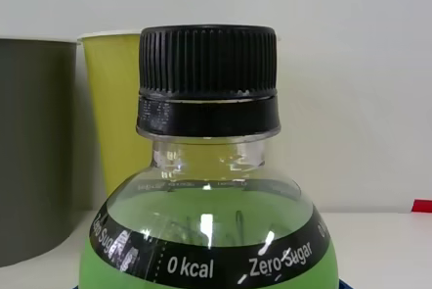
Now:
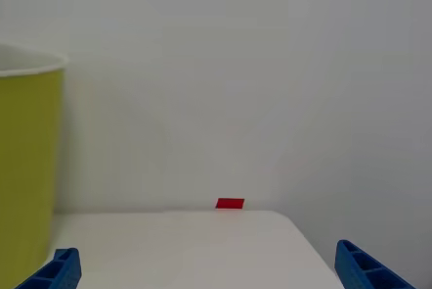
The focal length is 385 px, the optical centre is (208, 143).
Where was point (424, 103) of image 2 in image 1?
out of view
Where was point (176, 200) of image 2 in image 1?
[367, 201]
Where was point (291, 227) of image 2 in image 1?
out of view
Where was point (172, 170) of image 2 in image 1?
[363, 167]
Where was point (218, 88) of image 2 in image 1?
[412, 72]
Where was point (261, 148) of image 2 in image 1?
out of view
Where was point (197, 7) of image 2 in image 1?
out of view
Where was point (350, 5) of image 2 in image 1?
out of view
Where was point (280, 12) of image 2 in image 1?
out of view
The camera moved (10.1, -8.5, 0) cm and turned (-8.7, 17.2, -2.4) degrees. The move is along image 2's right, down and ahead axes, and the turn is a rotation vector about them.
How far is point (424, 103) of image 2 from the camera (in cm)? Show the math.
Match in image 1: out of view, so can't triangulate
Depth ≈ 59.6 cm
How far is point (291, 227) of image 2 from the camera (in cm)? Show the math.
Match in image 1: out of view, so can't triangulate
Depth ≈ 58.0 cm
